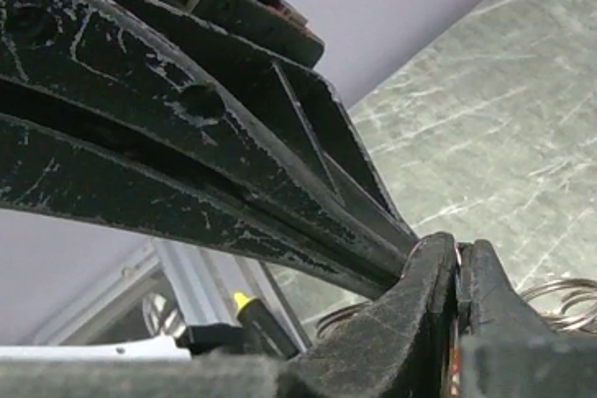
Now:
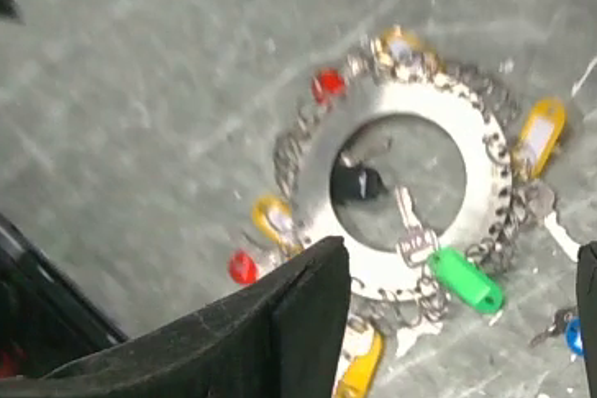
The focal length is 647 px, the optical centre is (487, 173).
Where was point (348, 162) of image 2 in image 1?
out of view
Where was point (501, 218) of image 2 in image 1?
out of view
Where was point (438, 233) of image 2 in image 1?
out of view
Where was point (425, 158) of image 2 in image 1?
out of view
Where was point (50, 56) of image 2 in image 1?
hidden
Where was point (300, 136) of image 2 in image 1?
hidden
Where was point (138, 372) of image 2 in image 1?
on the gripper
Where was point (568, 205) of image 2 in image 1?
out of view
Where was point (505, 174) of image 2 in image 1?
out of view
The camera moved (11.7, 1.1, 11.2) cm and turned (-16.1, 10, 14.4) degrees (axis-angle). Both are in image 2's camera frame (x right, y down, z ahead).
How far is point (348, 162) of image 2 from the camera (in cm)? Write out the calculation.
Same point in image 1: out of view, so can't triangulate
Depth ≈ 40.4 cm
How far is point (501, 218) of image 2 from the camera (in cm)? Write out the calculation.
Same point in image 1: out of view, so can't triangulate
Depth ≈ 37.8 cm
